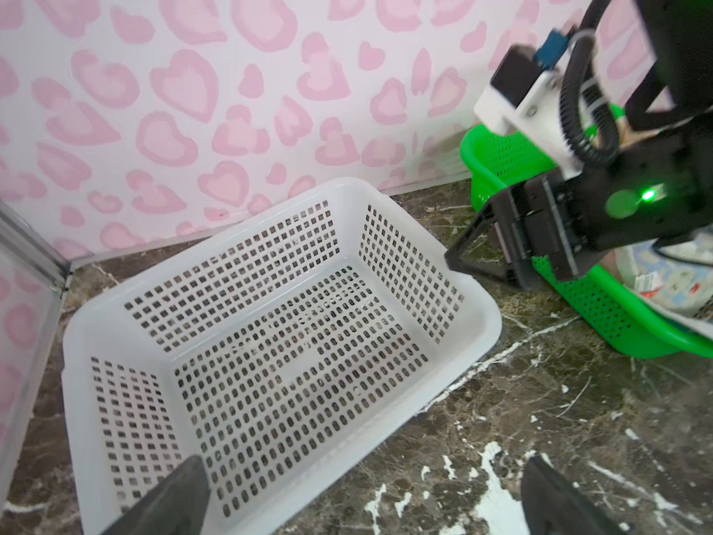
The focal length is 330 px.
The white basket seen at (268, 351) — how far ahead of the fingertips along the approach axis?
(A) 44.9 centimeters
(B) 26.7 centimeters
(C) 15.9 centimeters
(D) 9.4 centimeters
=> B
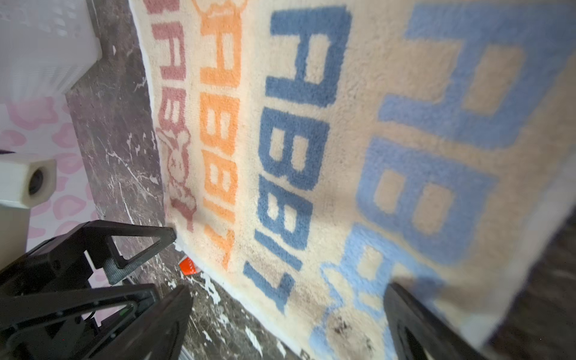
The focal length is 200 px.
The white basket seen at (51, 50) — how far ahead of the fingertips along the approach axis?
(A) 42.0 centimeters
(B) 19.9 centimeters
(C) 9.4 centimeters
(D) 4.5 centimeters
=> B
